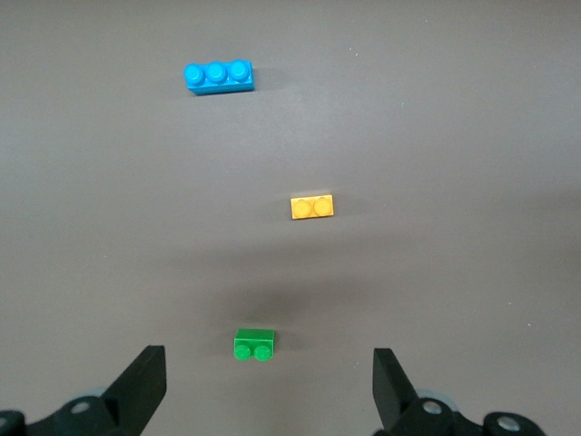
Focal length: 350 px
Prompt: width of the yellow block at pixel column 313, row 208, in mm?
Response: Close to 33 mm.

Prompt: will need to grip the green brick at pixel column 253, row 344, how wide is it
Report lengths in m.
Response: 0.044 m or so.

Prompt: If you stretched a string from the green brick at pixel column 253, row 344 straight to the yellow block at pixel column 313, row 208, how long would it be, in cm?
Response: roughly 23.8 cm

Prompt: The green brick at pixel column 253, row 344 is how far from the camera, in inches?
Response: Close to 22.1 in.

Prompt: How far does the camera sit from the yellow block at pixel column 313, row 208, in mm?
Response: The depth is 528 mm.

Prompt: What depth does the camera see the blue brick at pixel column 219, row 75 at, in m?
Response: Around 0.485 m.

